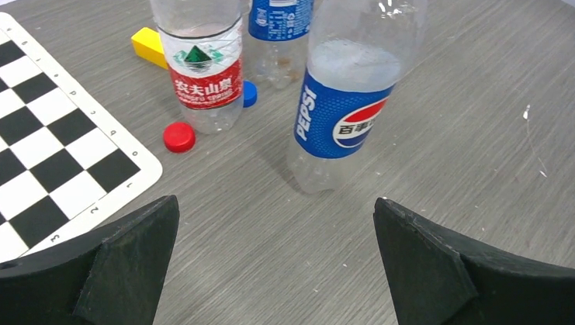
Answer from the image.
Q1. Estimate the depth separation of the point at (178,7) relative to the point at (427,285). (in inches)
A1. 5.0

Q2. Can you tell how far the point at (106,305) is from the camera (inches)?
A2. 3.5

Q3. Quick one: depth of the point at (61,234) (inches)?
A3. 11.2

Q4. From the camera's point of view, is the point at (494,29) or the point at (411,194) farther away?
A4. point at (494,29)

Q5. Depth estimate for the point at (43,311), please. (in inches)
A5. 2.5

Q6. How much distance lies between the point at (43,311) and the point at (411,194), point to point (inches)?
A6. 12.7

